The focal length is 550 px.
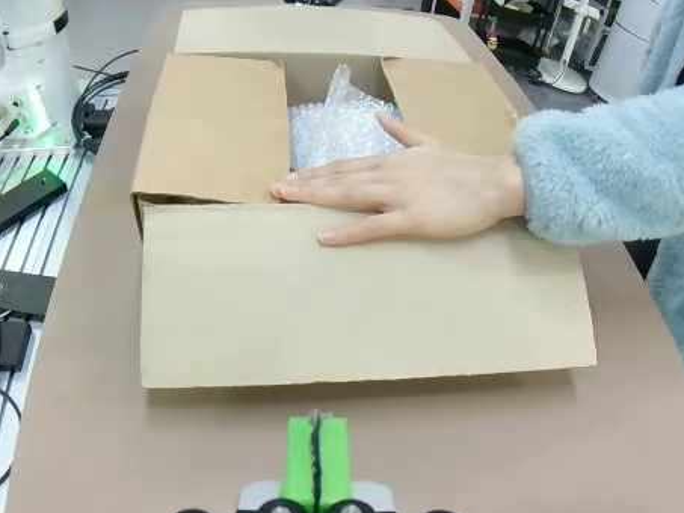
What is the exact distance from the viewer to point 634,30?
255.7 centimetres

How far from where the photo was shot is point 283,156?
16.86 inches

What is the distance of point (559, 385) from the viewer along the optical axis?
1.395 feet

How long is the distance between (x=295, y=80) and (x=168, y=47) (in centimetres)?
30.8

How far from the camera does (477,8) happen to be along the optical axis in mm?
2901

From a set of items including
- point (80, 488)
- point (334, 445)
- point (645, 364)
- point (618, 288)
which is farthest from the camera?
point (618, 288)

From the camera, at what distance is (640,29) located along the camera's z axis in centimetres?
251.7

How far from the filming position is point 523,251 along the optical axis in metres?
0.392

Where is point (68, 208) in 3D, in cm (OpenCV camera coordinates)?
(-38.6, -7.4, 69.6)

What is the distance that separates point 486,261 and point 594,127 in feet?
0.409

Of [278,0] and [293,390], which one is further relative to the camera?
[278,0]

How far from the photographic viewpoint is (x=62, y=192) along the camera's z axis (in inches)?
28.19

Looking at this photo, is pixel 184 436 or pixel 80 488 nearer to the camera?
pixel 80 488

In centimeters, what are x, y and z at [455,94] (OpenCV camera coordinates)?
(11.9, -16.9, 53.5)

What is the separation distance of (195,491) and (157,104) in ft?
1.066

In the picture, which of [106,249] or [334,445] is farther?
[106,249]

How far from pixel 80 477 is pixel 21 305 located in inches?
12.83

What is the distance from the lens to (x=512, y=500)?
1.147ft

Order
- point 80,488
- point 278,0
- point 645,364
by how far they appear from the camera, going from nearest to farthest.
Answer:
point 80,488, point 645,364, point 278,0

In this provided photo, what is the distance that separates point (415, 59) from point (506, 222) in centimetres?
27.3

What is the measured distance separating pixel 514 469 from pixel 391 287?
16.7 centimetres

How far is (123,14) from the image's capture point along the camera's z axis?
9.579 feet

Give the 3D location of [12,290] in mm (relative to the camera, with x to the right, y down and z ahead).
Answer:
(-396, 35, 565)
